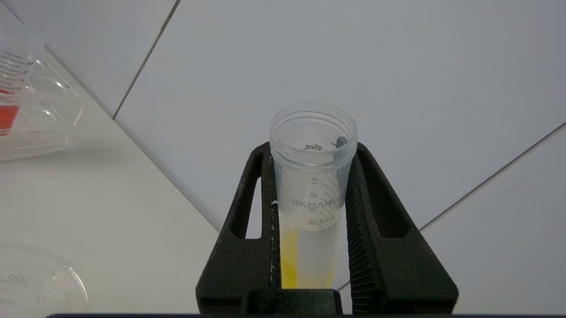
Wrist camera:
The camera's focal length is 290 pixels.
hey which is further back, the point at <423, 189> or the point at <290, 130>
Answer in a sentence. The farther one is the point at <423, 189>.
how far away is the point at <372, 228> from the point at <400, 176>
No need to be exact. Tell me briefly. About 223 mm, straight-line.
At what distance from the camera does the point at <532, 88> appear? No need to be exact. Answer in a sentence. I'd estimate 265 mm.
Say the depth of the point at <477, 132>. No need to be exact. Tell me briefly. 286 mm or so.
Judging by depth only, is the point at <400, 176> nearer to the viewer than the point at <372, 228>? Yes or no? no
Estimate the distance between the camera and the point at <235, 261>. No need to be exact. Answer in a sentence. The depth is 105 mm.
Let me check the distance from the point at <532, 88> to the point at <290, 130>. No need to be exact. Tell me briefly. 249 mm
